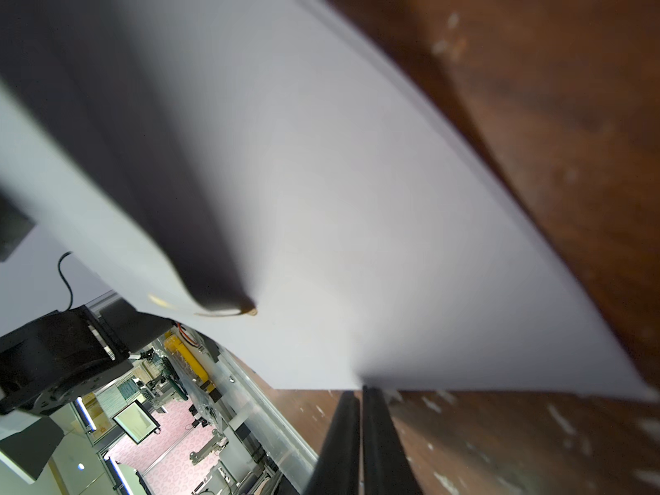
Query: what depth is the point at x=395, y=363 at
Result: Roughly 7.5 cm.
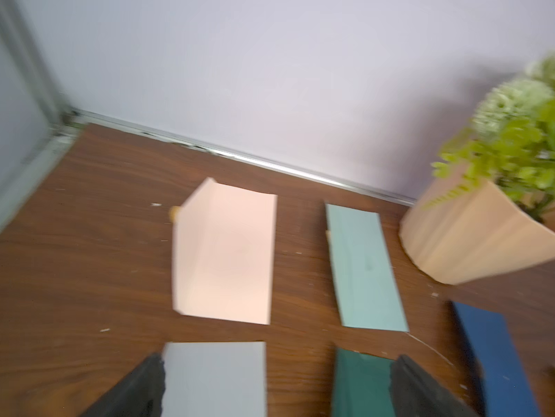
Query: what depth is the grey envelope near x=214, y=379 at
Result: Roughly 25.8 cm.
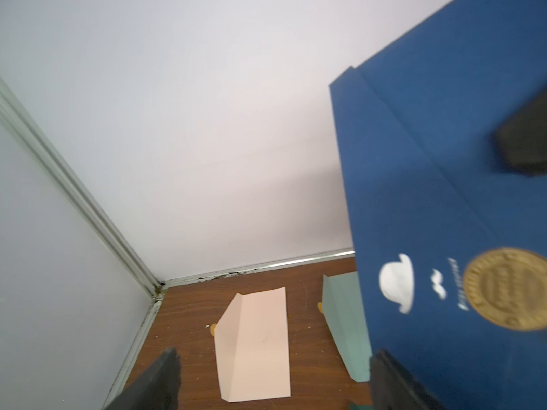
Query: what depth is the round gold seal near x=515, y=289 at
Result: Roughly 7.3 cm.
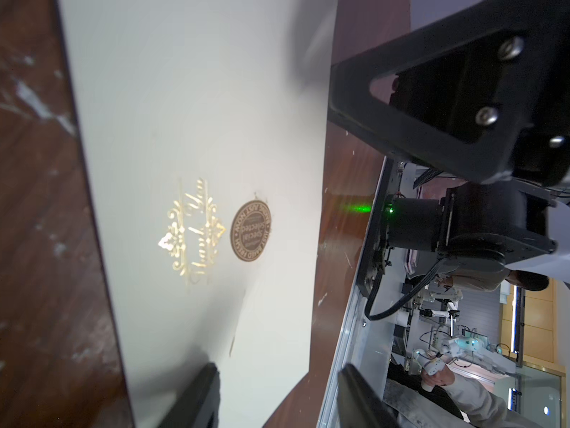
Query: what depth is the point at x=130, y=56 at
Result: Roughly 5.8 cm.
